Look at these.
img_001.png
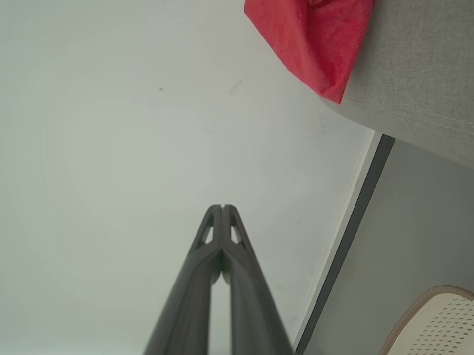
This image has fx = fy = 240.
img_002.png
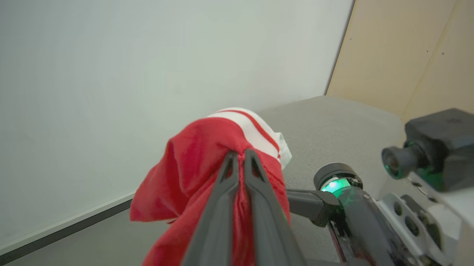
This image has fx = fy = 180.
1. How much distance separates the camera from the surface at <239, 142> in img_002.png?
10.6 cm.
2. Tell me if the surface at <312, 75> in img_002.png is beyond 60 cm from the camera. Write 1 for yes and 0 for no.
1
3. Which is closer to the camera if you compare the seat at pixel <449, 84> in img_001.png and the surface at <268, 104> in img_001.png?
The seat at pixel <449, 84> in img_001.png.
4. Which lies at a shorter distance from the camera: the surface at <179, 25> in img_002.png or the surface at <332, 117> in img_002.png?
The surface at <179, 25> in img_002.png.
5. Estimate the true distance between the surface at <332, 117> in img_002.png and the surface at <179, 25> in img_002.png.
72.0 cm.
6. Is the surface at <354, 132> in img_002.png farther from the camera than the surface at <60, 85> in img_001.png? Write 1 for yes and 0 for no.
1
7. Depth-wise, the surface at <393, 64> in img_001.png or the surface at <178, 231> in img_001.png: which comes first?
The surface at <393, 64> in img_001.png.
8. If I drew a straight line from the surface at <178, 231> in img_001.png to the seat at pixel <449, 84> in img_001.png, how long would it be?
64.3 cm.
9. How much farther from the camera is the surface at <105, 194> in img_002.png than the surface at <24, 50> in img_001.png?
14.1 cm.
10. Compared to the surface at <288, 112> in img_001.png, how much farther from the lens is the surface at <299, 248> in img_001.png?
16.4 cm.
